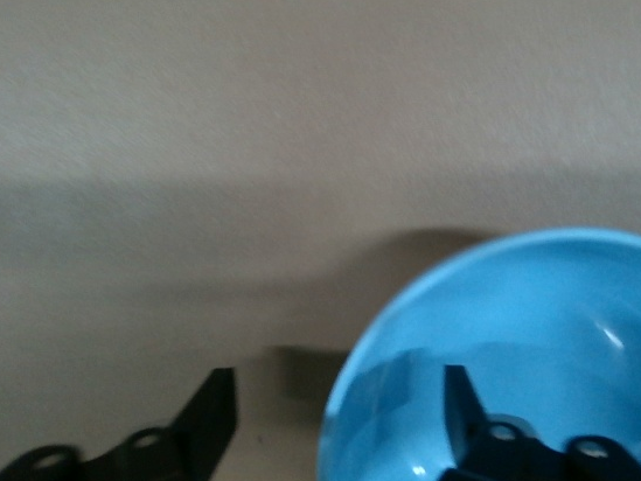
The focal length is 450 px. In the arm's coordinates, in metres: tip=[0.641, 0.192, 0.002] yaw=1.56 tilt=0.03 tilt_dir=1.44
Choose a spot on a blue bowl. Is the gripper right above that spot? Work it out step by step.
Blue bowl: pixel (582, 330)
Going straight down, the gripper lands at: (340, 383)
Offset right in the image ~ 0.091 m
Offset up in the image ~ 0.016 m
Image right, in the arm's axes = (cos(yaw), sin(yaw)) = (cos(1.56), sin(1.56)) = (0.011, 1.000)
Image up, in the arm's axes = (-sin(yaw), cos(yaw)) = (-1.000, 0.011)
Move = offset right * image right + offset up * image up = 0.091 * (0.011, 1.000) + 0.016 * (-1.000, 0.011) = (-0.015, 0.091) m
Goal = tip + move = (0.641, 0.192) + (-0.015, 0.091) = (0.626, 0.283) m
Distance to move = sqrt((-0.015)**2 + 0.091**2) = 0.092 m
Lined up (within 0.02 m)? 0.092 >= 0.02, so no
